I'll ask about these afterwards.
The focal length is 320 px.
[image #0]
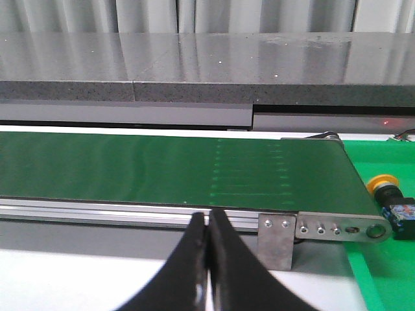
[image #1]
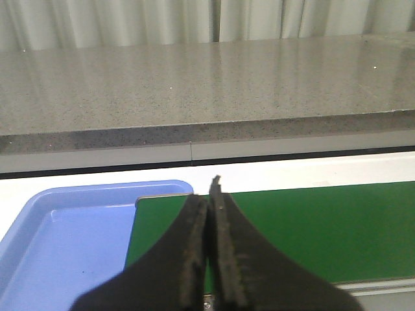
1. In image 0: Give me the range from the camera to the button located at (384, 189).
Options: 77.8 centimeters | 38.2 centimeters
38.2 centimeters
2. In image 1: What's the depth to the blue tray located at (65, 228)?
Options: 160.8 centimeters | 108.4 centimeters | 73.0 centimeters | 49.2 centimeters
49.2 centimeters
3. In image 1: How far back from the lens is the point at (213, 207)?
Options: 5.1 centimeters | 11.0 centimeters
11.0 centimeters
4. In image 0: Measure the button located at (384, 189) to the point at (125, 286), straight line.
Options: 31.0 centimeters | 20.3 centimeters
31.0 centimeters
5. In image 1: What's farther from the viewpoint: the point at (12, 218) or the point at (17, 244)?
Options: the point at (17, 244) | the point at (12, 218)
the point at (12, 218)
